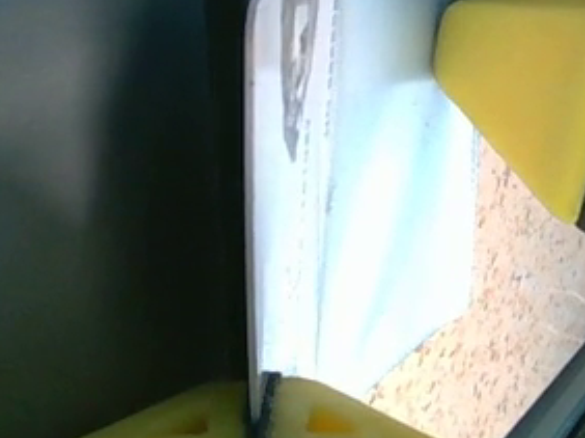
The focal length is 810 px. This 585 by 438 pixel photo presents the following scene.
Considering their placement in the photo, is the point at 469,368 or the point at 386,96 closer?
the point at 386,96

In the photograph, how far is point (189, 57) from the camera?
9.6 centimetres

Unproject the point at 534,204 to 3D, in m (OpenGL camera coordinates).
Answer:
(0.071, 0.005, -0.244)

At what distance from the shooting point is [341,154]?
0.414ft

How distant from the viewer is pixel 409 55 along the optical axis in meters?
0.135

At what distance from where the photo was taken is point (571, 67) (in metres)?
0.120

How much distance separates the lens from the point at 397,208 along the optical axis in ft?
0.485

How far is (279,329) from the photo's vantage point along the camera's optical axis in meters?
0.099

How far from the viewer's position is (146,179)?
9.6 cm

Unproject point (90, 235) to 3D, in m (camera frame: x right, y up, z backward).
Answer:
(-0.023, -0.002, -0.091)

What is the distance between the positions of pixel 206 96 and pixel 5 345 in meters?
0.038

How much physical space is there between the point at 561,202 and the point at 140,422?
0.253ft

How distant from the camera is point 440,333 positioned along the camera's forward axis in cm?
20.6

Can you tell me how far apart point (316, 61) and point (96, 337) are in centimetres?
4.5

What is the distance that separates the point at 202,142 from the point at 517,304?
17.9 centimetres

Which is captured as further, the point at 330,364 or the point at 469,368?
the point at 469,368

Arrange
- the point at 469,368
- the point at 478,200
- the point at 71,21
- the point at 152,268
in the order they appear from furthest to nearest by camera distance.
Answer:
1. the point at 469,368
2. the point at 478,200
3. the point at 152,268
4. the point at 71,21
